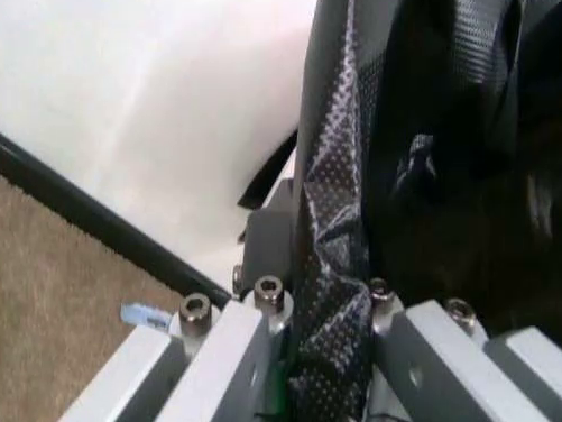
Please determine whether the spot at pixel (48, 117) is closer to the camera than the spot at pixel (147, 352).

Nope

From the camera's point of view, which is nearer: the spot at pixel (185, 132) or the spot at pixel (263, 383)?

The spot at pixel (263, 383)

The spot at pixel (296, 401) closer than 10 centimetres to the lens?

Yep

What's the distance from my viewpoint to the spot at pixel (184, 274)?

54.0 centimetres

From where this photo was taken, how far away is the spot at pixel (284, 70)?

34.6 centimetres

